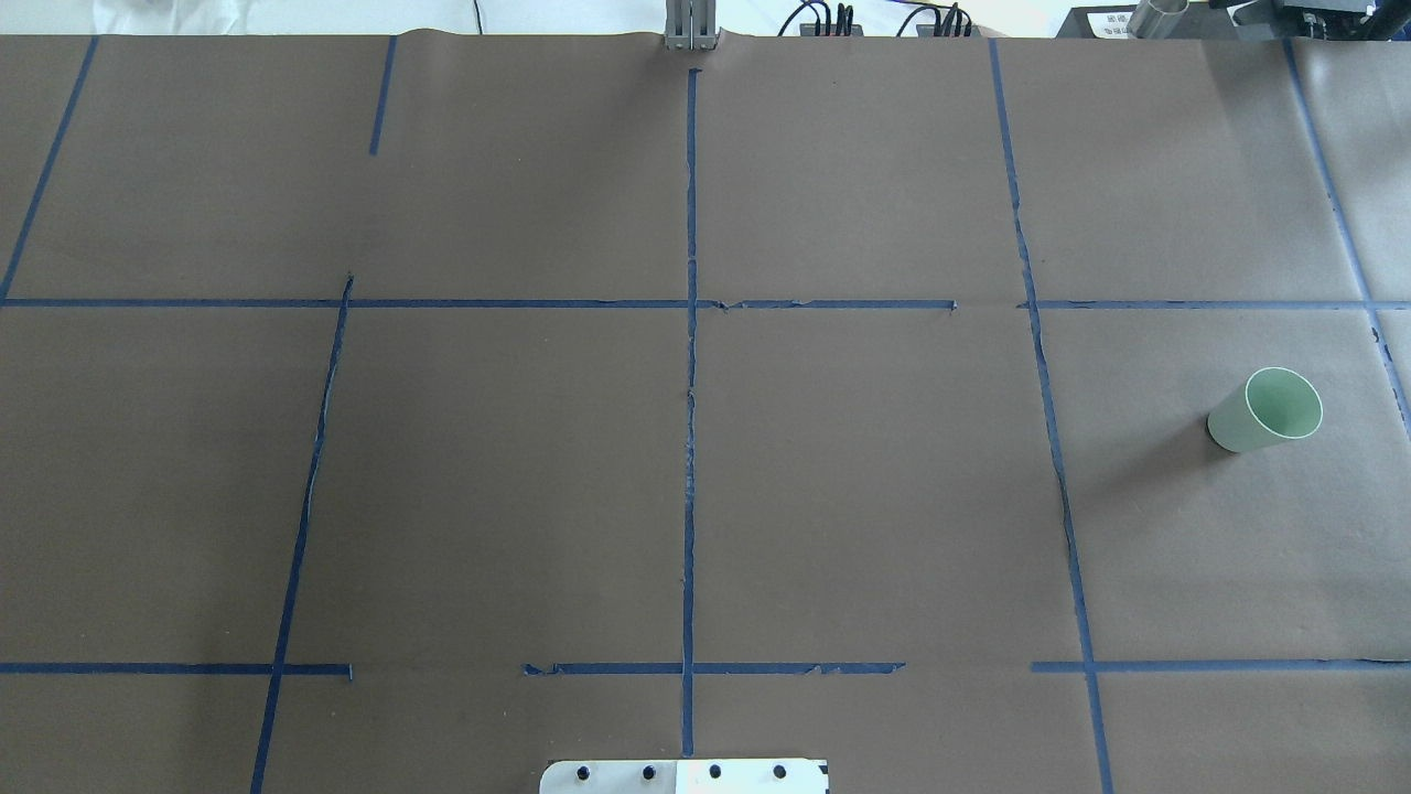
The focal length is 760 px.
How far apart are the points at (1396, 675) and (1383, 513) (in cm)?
16.8
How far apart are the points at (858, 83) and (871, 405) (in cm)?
45.6
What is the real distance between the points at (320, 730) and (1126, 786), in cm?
77.1
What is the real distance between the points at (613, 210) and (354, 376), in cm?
35.9
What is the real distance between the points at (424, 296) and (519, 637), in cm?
40.9
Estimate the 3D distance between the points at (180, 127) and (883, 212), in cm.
89.9
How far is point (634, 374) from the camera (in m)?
0.866
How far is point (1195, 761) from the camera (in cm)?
73.3
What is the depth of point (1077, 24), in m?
1.105
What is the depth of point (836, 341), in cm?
88.7
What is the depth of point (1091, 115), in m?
0.997
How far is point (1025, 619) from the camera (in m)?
0.777
